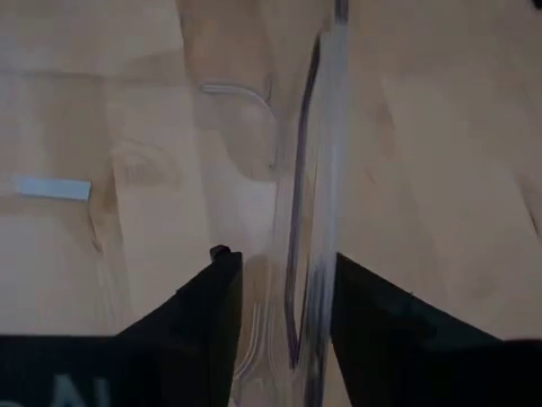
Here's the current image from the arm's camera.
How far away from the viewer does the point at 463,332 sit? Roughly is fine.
roughly 6 cm
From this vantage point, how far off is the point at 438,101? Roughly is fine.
roughly 18 cm
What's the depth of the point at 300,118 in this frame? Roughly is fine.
roughly 19 cm
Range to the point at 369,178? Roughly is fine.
roughly 18 cm
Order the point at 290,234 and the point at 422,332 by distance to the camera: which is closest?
the point at 422,332
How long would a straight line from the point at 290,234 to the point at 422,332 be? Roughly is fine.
roughly 11 cm
